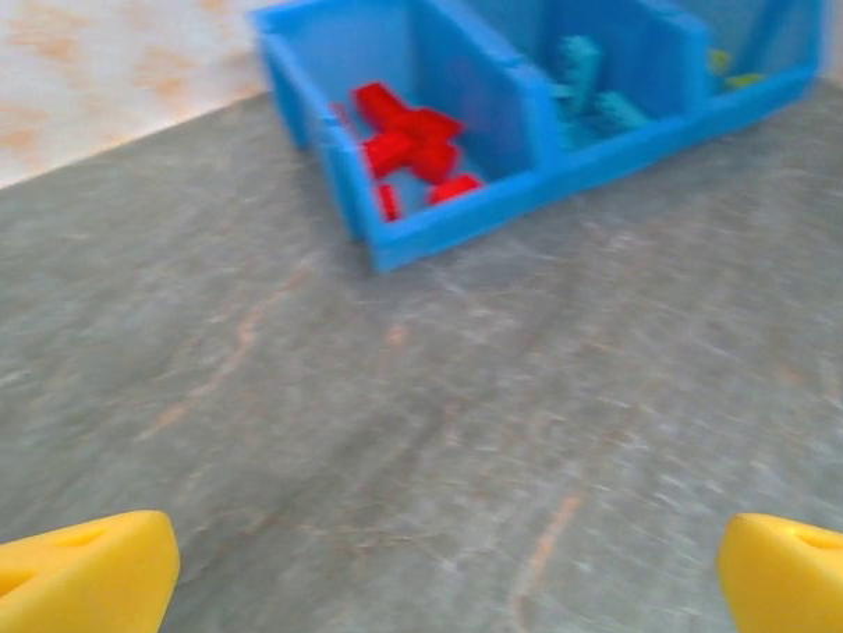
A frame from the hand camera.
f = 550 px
Q: Report the depth value at the bin near 446,230. Round it.
A: 16 inches
